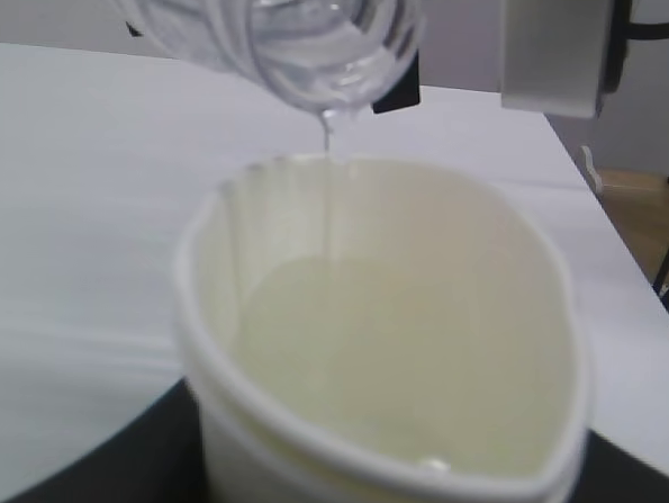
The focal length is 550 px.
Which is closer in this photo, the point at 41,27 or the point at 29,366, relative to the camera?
the point at 29,366

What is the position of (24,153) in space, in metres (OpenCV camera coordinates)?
(-0.187, -0.059, 0.338)

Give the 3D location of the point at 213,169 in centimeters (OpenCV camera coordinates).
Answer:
(-7.4, -5.0, 33.9)

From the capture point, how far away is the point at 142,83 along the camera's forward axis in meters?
0.45

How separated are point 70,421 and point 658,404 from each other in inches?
8.29

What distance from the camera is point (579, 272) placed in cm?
27.8

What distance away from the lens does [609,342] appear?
23.7 cm

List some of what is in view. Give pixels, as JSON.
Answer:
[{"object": "cup", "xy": [377, 358]}]

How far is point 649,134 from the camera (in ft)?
5.43

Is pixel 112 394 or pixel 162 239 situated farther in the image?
pixel 162 239

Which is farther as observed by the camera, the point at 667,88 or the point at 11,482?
the point at 667,88

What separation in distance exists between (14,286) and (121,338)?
0.06 meters

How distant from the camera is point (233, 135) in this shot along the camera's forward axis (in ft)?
1.25

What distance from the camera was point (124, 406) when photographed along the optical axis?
19.3 cm

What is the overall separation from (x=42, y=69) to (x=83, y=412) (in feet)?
1.22

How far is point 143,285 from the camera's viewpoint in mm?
246

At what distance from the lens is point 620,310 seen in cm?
25.6

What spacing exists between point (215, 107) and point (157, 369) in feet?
0.86
